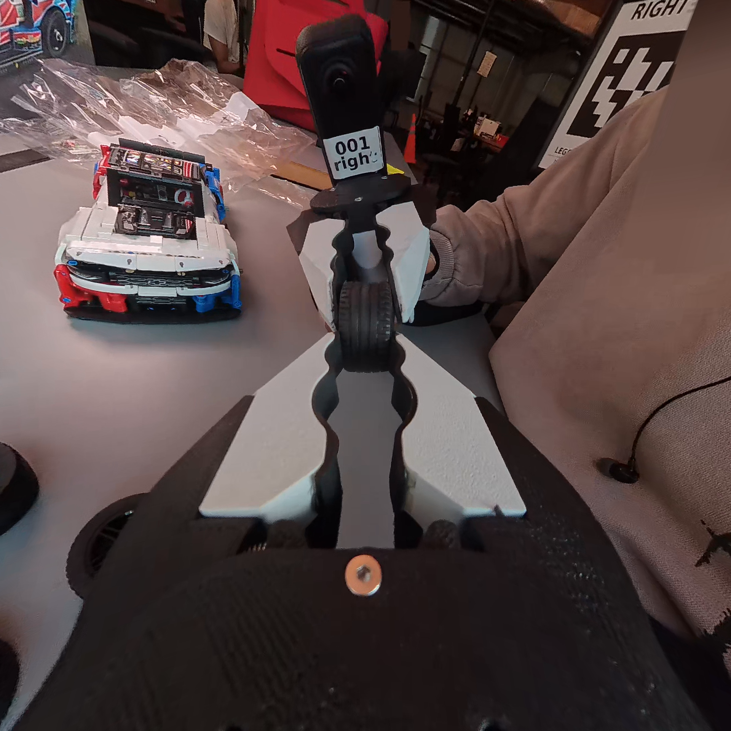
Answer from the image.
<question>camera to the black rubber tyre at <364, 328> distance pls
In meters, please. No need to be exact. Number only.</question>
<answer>0.13</answer>
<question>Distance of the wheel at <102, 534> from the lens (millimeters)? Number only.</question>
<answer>131</answer>
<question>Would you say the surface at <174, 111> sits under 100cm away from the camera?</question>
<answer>Yes</answer>
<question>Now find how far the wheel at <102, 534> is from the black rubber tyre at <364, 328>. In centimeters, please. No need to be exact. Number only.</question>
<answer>14</answer>
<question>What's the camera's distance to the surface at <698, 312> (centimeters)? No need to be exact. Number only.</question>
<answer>17</answer>
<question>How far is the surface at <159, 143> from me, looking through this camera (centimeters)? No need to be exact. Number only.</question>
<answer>41</answer>
